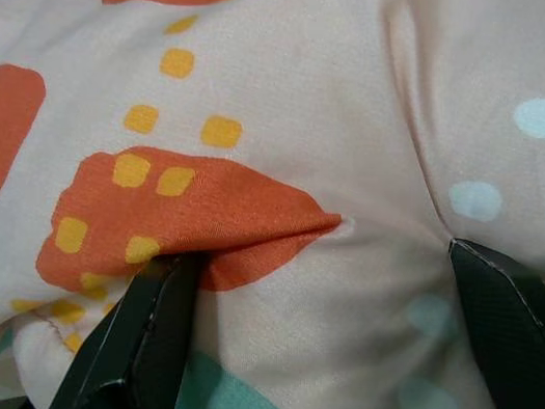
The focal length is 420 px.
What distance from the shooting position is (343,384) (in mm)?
84

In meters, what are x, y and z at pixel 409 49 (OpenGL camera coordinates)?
(0.032, 0.036, -0.096)

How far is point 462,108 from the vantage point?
0.094m

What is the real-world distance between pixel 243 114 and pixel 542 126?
0.066m

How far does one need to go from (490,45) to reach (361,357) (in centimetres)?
7.7

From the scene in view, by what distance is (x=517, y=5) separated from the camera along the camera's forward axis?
9.7cm

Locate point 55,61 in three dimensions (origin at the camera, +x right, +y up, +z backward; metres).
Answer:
(-0.058, 0.038, -0.115)

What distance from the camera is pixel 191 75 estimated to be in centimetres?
9.9

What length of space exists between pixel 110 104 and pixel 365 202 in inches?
2.56

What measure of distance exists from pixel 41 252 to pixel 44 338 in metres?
0.025

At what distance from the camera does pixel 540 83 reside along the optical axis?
0.297 feet

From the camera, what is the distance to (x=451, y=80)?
0.096 metres

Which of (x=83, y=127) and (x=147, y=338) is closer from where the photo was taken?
(x=147, y=338)

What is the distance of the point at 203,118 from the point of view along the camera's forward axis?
97 millimetres

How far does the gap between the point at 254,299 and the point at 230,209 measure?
0.066 ft

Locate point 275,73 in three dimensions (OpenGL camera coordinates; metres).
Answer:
(0.001, 0.030, -0.096)

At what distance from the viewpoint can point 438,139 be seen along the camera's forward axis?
0.311 ft

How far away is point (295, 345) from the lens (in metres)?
0.086

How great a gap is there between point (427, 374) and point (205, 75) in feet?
0.275
